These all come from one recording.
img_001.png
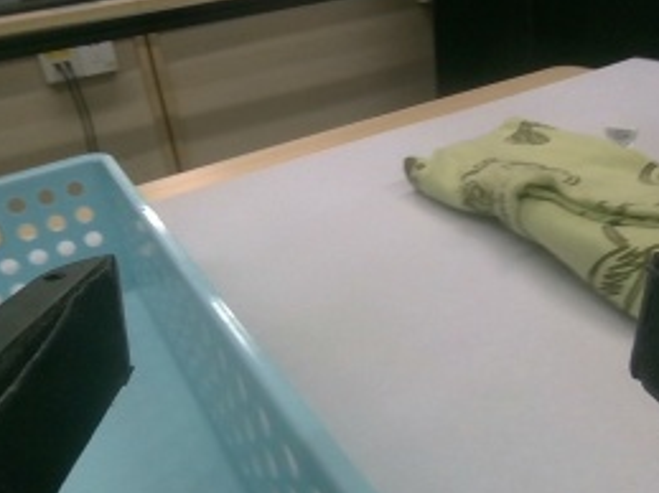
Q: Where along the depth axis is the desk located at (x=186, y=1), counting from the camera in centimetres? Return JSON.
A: {"value_cm": 106}
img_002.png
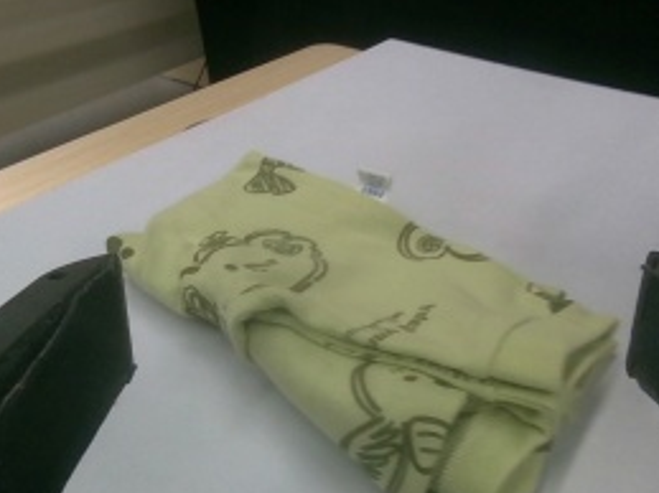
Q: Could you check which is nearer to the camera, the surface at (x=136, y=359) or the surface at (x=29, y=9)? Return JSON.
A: {"value": "surface at (x=136, y=359)"}
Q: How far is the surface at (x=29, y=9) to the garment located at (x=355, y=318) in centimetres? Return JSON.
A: {"value_cm": 147}
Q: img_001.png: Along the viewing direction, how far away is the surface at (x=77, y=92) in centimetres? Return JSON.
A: {"value_cm": 132}
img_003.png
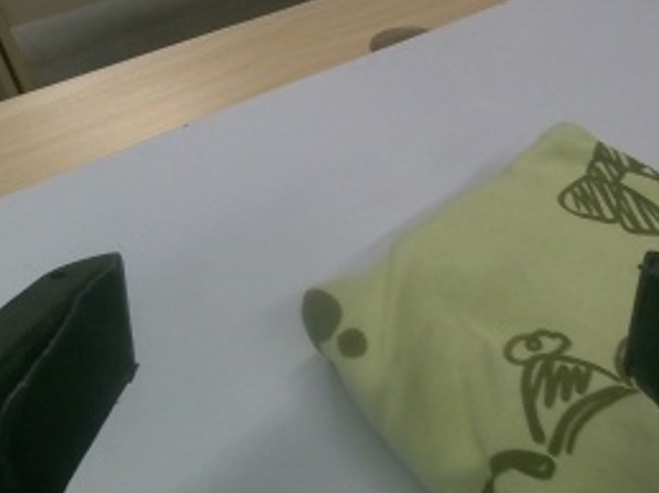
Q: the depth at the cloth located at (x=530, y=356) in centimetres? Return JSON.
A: {"value_cm": 13}
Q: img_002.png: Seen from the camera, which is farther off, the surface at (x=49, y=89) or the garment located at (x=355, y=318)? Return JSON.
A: {"value": "surface at (x=49, y=89)"}
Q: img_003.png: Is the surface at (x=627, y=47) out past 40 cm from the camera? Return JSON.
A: {"value": false}
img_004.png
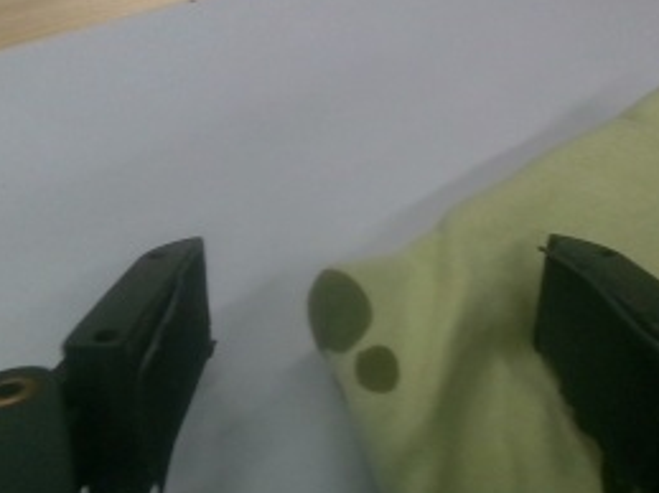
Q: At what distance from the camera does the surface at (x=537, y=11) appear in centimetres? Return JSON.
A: {"value_cm": 18}
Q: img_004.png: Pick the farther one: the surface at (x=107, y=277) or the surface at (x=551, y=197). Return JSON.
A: {"value": "surface at (x=107, y=277)"}
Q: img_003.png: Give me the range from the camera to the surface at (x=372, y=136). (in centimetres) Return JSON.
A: {"value_cm": 23}
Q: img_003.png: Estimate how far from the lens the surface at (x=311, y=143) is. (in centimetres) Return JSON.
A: {"value_cm": 22}
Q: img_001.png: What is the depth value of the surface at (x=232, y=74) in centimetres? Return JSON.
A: {"value_cm": 155}
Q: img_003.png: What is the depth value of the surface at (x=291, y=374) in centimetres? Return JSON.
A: {"value_cm": 15}
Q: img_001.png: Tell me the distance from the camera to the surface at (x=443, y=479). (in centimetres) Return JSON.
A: {"value_cm": 20}
